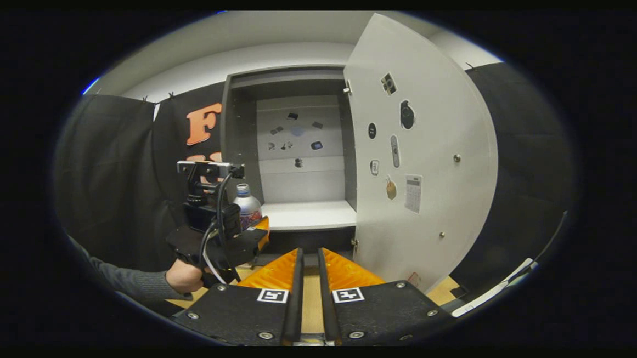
* **closer: point [413, 172] or point [298, 192]:** Point [413, 172]
* **distance from camera to point [401, 261]:** 22.7 cm
* **point [255, 185] vs point [203, 155] closest:** Point [255, 185]
* **depth reading for point [328, 266]:** 10.6 cm
* **viewer distance to point [420, 152]:** 18.7 cm
* **straight-line distance point [203, 155] to point [401, 261]:** 108.9 cm
